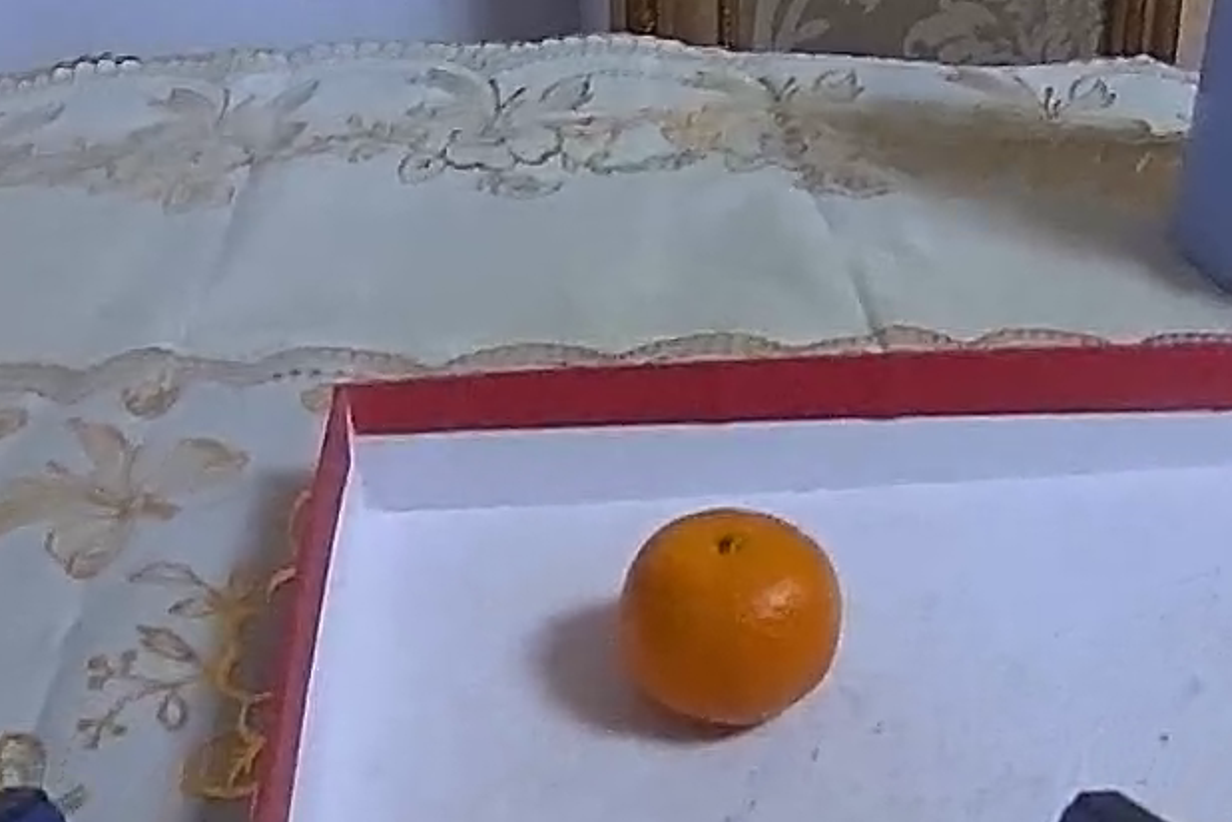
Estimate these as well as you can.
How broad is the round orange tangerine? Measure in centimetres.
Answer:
4.4
